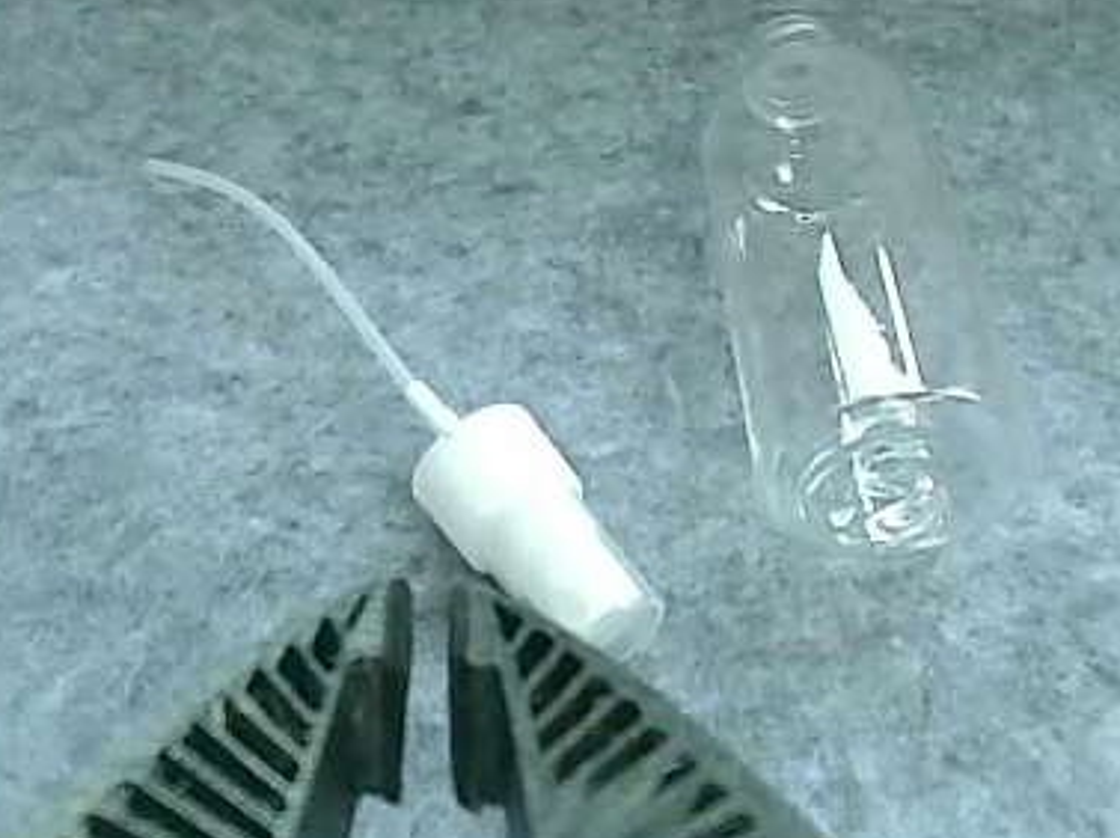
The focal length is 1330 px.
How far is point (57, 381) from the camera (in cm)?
24.5
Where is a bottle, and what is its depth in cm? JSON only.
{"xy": [886, 432], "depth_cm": 23.3}
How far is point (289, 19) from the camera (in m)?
0.315
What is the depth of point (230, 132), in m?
0.289
